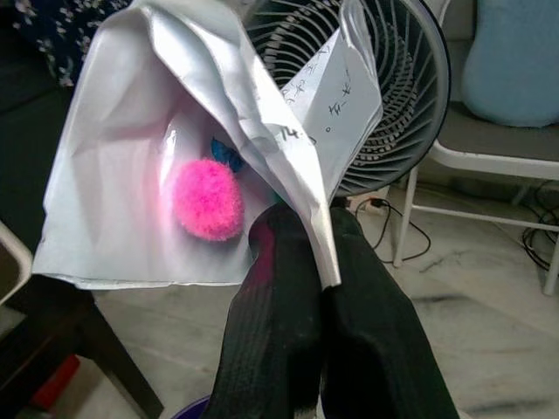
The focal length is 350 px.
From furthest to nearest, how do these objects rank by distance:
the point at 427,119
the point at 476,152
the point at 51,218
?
the point at 476,152 > the point at 427,119 > the point at 51,218

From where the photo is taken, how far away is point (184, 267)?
107mm

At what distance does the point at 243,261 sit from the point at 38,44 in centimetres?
91.7

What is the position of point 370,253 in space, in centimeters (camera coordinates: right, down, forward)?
(1.9, 0.9, 7.0)

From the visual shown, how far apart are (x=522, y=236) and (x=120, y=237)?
121.9 cm

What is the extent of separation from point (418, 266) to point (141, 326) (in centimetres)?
76.2

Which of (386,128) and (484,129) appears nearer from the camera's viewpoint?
(386,128)

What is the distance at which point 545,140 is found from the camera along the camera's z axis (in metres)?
0.809

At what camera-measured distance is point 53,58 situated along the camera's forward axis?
796 mm

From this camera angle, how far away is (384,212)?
3.792 ft

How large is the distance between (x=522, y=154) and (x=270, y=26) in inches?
26.48

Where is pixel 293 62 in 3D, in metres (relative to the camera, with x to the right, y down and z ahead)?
(0.018, -0.164, 0.399)

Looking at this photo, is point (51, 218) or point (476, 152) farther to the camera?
point (476, 152)

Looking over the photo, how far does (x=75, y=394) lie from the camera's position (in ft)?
2.656

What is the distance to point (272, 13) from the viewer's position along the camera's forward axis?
1.240ft

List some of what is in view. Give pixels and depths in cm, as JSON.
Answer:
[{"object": "pink pompom", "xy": [208, 199], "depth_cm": 9.8}]

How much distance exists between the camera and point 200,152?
0.109 metres

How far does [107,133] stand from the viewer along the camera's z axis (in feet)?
0.317
